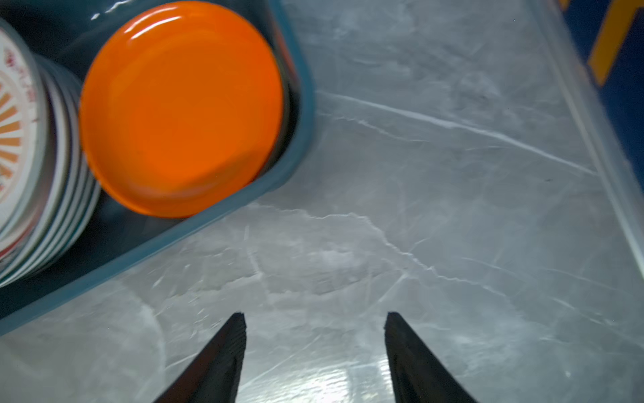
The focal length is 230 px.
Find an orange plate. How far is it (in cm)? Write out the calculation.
Pixel: (182, 98)
Edges: (87, 158), (273, 56)
Size in pixels = √((273 - 87)² + (158 - 56)²) = 212 px
Actual size ≈ 15.0 cm
Depth = focal length · actual size / size in pixels = 230 · 15.0 / 212 = 16.3 cm
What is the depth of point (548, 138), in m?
0.179
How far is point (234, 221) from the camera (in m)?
0.193
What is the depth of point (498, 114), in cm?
18.4
